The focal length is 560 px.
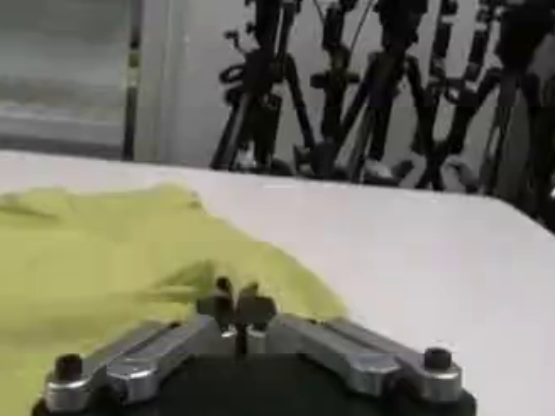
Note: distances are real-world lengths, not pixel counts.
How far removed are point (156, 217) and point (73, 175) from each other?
6.13 inches

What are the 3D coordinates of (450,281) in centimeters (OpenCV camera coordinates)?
(12.8, 5.4, 43.5)

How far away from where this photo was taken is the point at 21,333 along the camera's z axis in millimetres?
280

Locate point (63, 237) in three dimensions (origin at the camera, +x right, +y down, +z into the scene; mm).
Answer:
(-152, 21, 384)

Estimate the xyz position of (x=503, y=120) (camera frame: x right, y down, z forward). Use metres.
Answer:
(0.478, -0.187, 1.242)

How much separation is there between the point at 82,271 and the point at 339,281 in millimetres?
178

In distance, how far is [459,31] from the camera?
5.168 feet

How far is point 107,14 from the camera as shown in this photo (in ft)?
4.253

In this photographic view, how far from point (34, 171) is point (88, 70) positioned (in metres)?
0.881

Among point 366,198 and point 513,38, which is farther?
point 513,38

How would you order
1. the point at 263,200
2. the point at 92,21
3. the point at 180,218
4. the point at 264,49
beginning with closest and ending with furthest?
the point at 180,218 → the point at 263,200 → the point at 264,49 → the point at 92,21

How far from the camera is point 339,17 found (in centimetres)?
111.8

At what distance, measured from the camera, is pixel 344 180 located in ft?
3.924

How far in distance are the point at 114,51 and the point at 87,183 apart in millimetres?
904

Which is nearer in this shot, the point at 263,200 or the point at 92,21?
the point at 263,200

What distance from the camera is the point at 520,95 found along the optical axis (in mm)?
1270

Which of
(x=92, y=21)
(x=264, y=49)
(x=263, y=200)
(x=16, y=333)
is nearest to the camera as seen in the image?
(x=16, y=333)

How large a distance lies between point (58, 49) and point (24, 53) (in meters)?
0.084

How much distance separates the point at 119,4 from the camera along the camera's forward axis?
129.3cm

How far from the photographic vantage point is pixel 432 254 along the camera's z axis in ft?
1.580

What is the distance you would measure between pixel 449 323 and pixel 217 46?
1.272 m

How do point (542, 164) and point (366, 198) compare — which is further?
point (542, 164)

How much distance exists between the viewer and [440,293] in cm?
41.3
